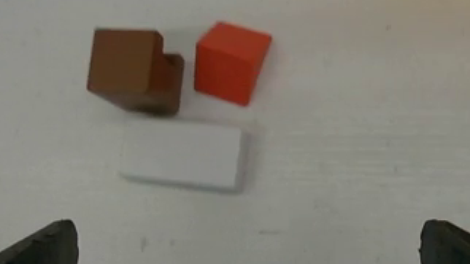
<question>In comparison with the reddish-brown block @ (231, 51), is the brown block @ (133, 75) positioned left or right in the photo?</question>
<answer>Left.</answer>
<question>Based on the image, is the white block @ (178, 153) less than 7.5 centimeters across? Yes or no?</question>
<answer>Yes.</answer>
<question>Does the reddish-brown block @ (231, 51) exceed the width that fits between gripper fingers opened to 1 centimeter? Yes or no?</question>
<answer>Yes.</answer>
<question>Quick one: in the image, is the white block @ (178, 153) down or up from the brown block @ (133, 75)?</question>
<answer>Down.</answer>
<question>Up or down in the image: which way must the white block @ (178, 153) move to reach the reddish-brown block @ (231, 51)?</question>
<answer>Up.</answer>
